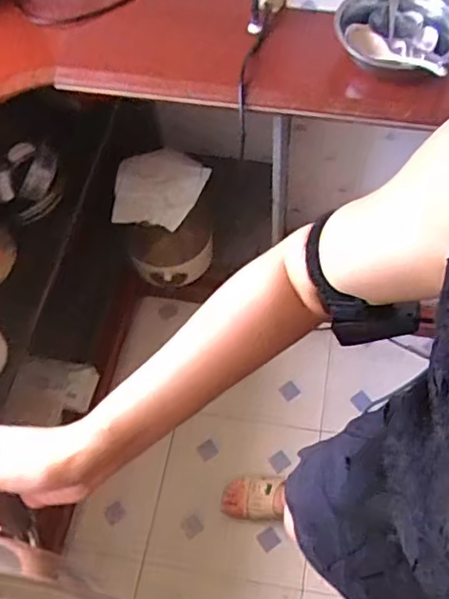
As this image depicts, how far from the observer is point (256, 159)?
5.509 feet

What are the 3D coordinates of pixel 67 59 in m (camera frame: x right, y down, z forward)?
(-0.308, -0.471, 1.181)

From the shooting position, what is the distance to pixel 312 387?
4.888ft

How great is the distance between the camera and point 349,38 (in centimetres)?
94.3

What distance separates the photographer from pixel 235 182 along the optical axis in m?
1.646

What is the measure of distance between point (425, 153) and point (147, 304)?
137.6cm

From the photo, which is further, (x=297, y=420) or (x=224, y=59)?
(x=297, y=420)

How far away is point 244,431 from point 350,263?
1154 mm

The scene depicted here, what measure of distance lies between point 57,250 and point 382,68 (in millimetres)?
1010

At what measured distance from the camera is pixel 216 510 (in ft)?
4.639

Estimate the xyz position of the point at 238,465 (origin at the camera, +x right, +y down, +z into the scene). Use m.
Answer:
(0.036, 0.416, 1.460)

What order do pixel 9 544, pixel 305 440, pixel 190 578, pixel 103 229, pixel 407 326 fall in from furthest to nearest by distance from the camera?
1. pixel 103 229
2. pixel 305 440
3. pixel 190 578
4. pixel 407 326
5. pixel 9 544

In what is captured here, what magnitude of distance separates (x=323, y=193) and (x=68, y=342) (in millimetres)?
791

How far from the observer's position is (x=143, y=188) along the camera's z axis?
1336 mm

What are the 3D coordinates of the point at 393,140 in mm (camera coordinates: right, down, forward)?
(366, -343, 1253)

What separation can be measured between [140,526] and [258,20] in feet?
3.592

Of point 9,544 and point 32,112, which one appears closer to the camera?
point 9,544

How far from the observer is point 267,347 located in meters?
0.459

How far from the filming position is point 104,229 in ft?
5.390

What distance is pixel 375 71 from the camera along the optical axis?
93.7 centimetres

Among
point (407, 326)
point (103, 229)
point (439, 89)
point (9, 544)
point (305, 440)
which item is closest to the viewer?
point (9, 544)

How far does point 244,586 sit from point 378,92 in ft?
3.517
